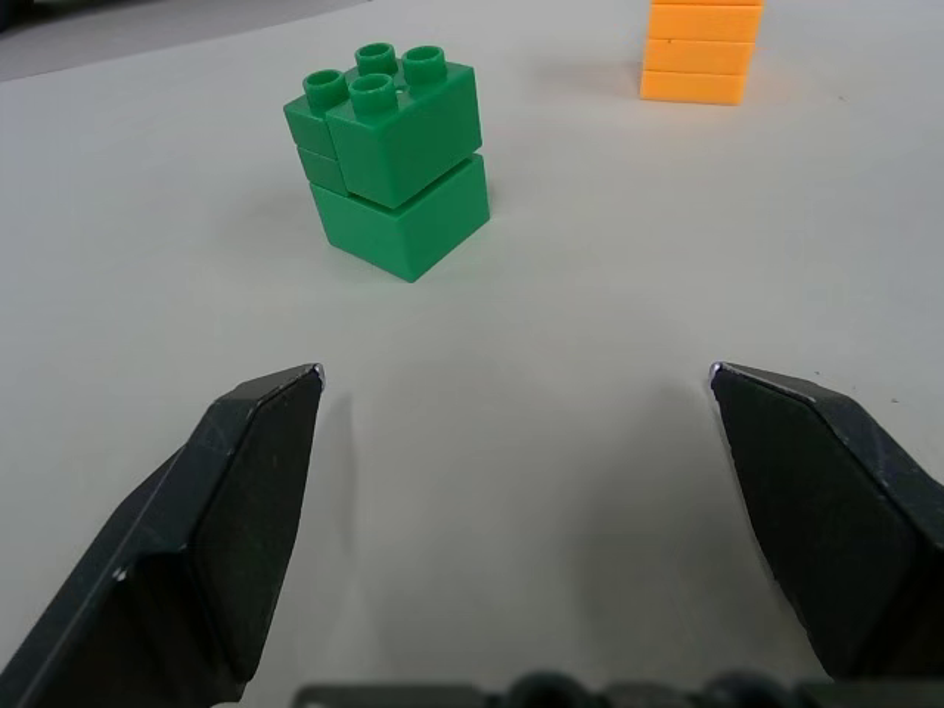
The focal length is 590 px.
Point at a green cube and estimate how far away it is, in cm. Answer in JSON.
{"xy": [404, 239], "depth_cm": 13.4}
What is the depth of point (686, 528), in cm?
9.0
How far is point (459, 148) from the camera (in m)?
0.13
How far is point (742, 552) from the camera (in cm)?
8.6
